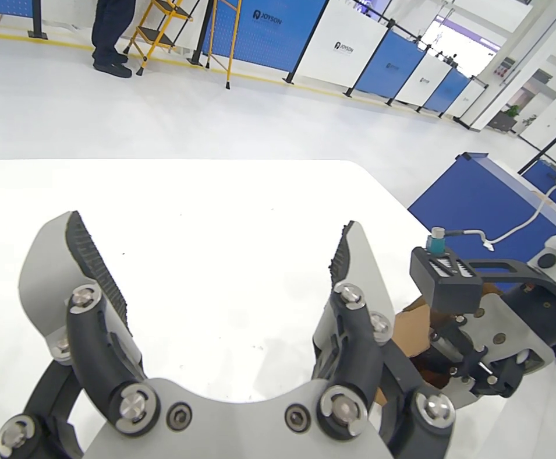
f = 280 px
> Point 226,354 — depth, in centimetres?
30.4 centimetres, roughly.
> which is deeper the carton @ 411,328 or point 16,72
Point 16,72 is the more distant one.
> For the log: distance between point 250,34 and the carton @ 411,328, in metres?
Best guess: 3.439 metres.
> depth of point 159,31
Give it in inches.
Estimated at 86.0 inches.
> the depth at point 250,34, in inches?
I'd estimate 115.2 inches.
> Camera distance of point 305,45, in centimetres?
Approximately 339.9 centimetres.
